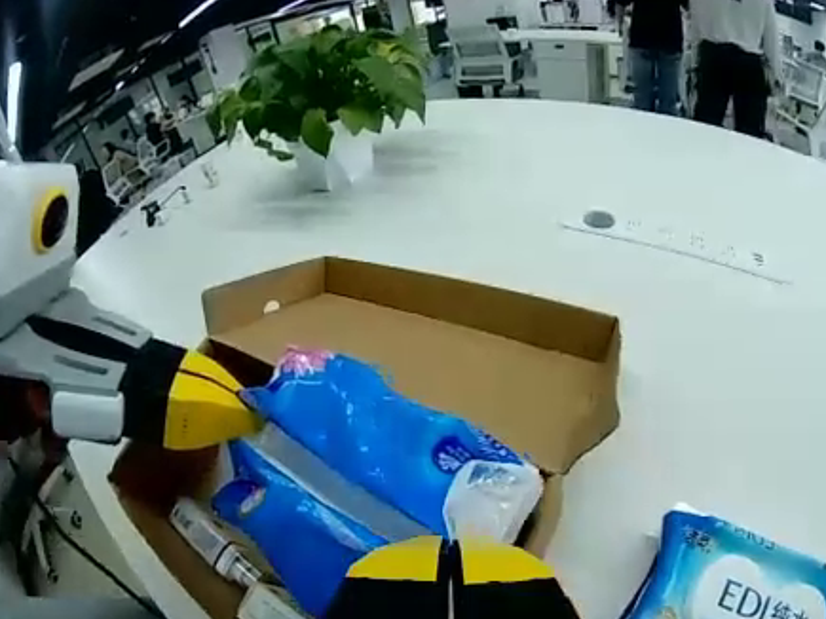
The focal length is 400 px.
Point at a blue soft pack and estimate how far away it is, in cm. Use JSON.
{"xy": [386, 443], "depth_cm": 13.6}
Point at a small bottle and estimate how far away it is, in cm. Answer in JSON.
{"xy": [192, 521], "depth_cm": 25.0}
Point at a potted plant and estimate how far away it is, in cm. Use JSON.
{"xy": [319, 92], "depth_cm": 48.5}
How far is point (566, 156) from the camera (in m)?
0.594
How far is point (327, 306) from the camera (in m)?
0.375
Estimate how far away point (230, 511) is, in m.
0.141
